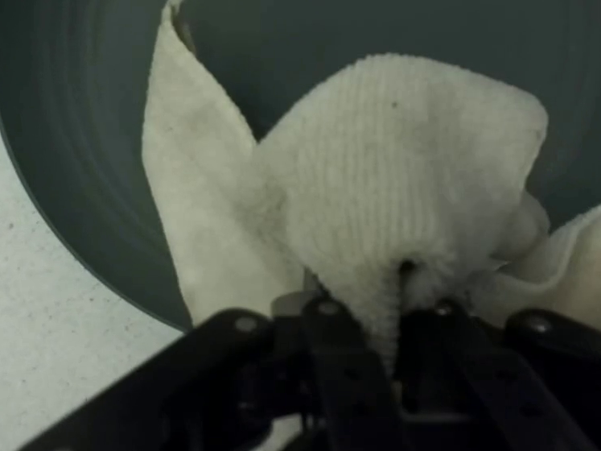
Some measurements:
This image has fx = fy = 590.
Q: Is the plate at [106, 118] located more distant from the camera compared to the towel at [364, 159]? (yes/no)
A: yes
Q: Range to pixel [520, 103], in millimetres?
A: 165 mm
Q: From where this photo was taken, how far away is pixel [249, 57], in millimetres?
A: 247 mm
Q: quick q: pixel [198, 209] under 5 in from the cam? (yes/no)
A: no
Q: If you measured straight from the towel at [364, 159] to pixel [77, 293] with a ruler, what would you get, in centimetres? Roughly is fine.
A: 22 cm
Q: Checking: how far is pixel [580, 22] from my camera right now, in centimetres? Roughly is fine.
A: 24 cm
